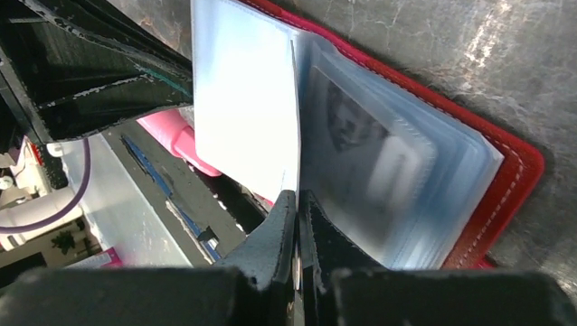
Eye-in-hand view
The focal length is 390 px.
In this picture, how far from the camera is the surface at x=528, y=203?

0.102 m

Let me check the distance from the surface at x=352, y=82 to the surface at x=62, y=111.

0.139 m

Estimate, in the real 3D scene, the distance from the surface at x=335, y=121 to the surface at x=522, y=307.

0.110 m

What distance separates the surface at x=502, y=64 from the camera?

0.095 m

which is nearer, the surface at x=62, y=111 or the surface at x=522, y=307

the surface at x=522, y=307

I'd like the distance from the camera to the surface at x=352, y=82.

0.126 m

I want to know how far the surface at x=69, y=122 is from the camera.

0.190 m

